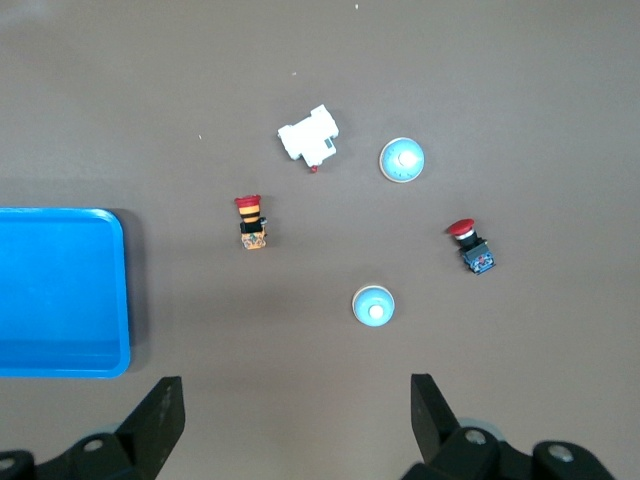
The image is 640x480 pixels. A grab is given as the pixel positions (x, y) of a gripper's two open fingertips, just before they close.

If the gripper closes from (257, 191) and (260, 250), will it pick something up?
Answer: Yes

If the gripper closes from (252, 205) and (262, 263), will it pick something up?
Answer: No

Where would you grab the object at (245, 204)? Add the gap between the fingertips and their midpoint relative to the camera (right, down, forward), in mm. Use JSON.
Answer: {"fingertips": [[235, 223], [273, 219]], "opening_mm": 58, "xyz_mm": [-101, -30, 580]}

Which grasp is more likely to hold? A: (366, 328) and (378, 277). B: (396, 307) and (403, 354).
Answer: A

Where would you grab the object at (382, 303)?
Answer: [[348, 312], [397, 295]]

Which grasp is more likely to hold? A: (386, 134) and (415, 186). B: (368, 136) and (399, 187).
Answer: A

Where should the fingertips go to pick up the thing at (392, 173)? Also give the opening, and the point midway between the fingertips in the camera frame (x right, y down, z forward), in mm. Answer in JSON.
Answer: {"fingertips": [[391, 133], [410, 186]], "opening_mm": 81, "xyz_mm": [114, -118, 563]}

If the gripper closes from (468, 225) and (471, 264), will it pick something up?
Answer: No

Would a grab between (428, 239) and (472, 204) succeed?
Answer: No

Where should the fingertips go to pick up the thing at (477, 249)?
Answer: [[452, 254], [487, 236]]

